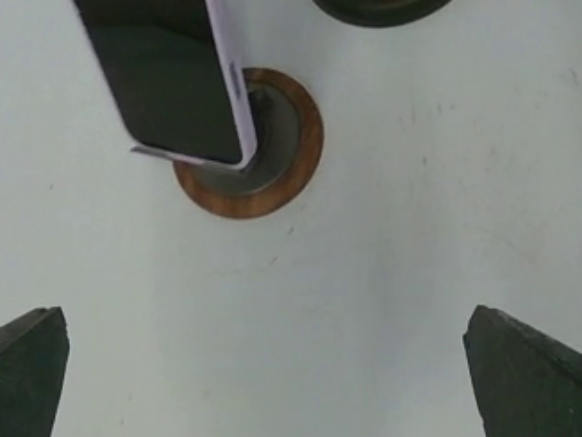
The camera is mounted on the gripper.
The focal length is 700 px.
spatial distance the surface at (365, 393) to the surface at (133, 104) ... 19.0cm
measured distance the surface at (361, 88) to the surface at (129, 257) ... 17.2cm
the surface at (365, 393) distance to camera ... 36.7cm
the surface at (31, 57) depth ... 48.4cm
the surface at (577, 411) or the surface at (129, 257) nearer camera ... the surface at (577, 411)
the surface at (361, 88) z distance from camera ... 41.1cm
